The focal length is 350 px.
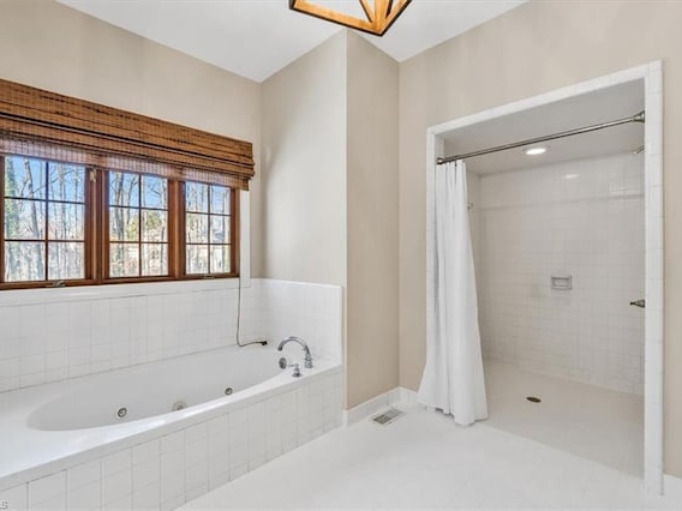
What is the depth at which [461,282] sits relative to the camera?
8.12 feet

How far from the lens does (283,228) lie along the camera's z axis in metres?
2.94

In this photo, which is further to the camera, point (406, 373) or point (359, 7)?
point (406, 373)

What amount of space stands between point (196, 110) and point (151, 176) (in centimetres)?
65

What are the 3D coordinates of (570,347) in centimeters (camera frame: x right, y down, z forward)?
(224, 90, 344)

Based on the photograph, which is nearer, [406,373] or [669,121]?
[669,121]

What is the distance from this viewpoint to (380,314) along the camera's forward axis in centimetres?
273

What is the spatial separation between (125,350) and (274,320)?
110 centimetres

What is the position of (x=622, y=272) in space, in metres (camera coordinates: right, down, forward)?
(2.54, 0.16, 3.18)

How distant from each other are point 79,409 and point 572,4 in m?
3.72

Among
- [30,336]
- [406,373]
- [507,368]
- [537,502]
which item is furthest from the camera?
[507,368]

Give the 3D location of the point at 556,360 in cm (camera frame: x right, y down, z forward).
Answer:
(215, 105, 352)

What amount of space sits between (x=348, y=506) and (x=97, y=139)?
261cm

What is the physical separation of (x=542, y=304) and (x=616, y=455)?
1.76m

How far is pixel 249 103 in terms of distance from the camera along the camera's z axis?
3.13 metres

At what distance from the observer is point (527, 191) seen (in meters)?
3.76

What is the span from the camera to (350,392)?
8.17ft

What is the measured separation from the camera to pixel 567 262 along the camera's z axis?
350 centimetres

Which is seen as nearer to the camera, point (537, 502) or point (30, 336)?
point (537, 502)

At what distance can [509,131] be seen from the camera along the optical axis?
8.55 feet

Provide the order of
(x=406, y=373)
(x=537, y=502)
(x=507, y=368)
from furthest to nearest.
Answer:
1. (x=507, y=368)
2. (x=406, y=373)
3. (x=537, y=502)

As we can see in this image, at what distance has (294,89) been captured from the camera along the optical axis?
2864 millimetres

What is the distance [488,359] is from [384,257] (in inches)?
86.6
